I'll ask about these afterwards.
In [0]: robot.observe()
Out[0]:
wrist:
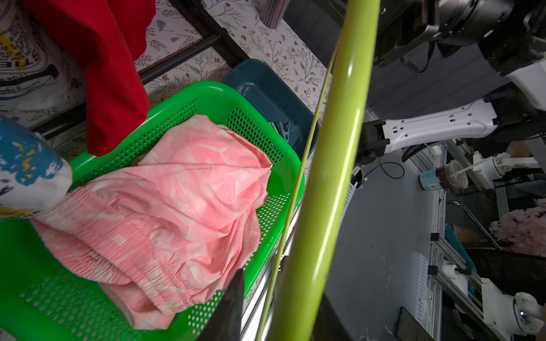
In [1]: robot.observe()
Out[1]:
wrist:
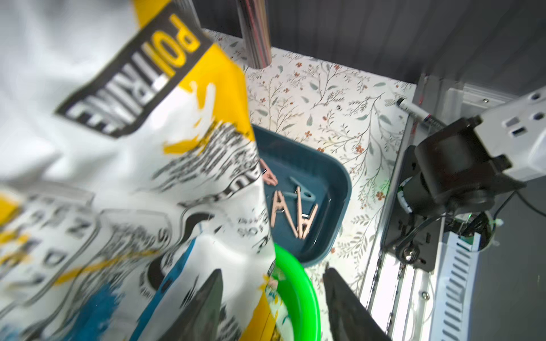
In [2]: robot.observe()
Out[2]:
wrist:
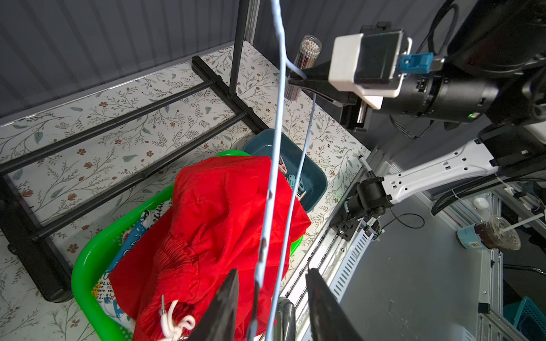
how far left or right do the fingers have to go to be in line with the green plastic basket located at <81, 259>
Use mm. 299 mm left
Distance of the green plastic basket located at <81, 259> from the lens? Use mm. 298 mm
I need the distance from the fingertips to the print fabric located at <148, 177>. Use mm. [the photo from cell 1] 75 mm
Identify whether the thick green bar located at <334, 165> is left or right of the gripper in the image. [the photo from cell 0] right
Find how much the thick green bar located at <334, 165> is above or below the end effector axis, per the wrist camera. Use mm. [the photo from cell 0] 63 mm up
